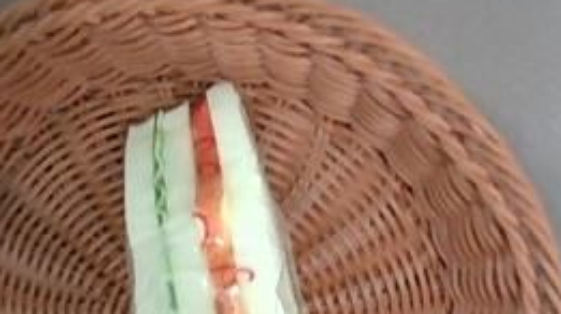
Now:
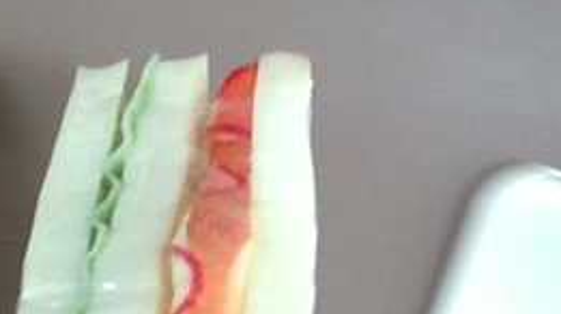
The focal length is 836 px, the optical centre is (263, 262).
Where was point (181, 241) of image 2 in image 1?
moved
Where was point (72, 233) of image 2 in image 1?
moved
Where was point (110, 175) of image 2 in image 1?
moved
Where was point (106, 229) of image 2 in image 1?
moved
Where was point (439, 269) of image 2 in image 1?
out of view
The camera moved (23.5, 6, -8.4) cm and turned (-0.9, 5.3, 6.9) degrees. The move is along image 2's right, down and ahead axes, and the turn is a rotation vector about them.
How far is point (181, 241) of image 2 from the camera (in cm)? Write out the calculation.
Match in image 1: it moved, so can't triangulate
Depth by eye ≈ 11.8 cm
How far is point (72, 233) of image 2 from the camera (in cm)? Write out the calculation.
Match in image 1: it moved, so can't triangulate
Depth by eye ≈ 12.4 cm
